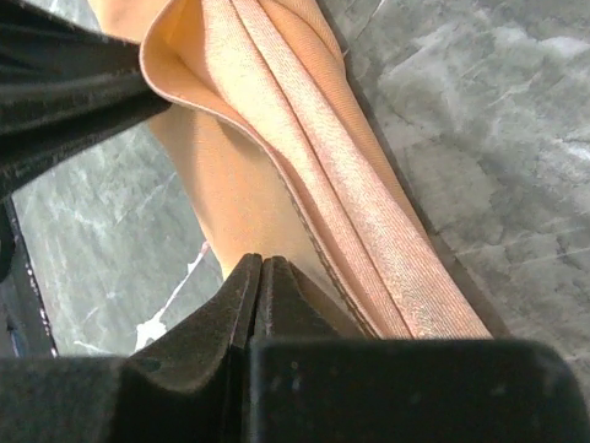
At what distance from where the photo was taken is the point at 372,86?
5.21 inches

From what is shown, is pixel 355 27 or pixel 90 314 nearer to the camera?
pixel 355 27

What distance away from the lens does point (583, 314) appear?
102mm

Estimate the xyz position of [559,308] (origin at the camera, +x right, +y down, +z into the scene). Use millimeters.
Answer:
(52, 17, 105)

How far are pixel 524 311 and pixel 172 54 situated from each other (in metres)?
0.114

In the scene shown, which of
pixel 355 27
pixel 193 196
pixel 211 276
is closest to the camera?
pixel 355 27

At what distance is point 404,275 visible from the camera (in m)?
0.114

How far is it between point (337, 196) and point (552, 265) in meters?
0.047

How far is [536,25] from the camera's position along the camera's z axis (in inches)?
4.01

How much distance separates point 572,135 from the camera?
0.326 feet

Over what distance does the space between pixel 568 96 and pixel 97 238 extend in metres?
0.230

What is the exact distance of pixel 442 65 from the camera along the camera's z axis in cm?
11.7

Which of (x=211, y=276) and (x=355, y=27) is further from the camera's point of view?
(x=211, y=276)

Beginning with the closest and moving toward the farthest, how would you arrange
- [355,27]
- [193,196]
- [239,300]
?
[239,300] → [355,27] → [193,196]

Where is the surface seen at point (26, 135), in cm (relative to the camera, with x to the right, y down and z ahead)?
(-7.5, -2.4, 14.5)

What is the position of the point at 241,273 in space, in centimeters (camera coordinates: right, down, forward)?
(-1.3, 1.2, 12.6)

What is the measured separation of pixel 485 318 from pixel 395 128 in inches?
1.90

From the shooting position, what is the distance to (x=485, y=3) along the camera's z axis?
0.109 metres

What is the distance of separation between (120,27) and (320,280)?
115 millimetres

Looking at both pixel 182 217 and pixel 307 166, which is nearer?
pixel 307 166

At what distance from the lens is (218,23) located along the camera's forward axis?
14.2cm

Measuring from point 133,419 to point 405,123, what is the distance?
0.103m

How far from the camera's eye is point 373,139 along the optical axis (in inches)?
4.88
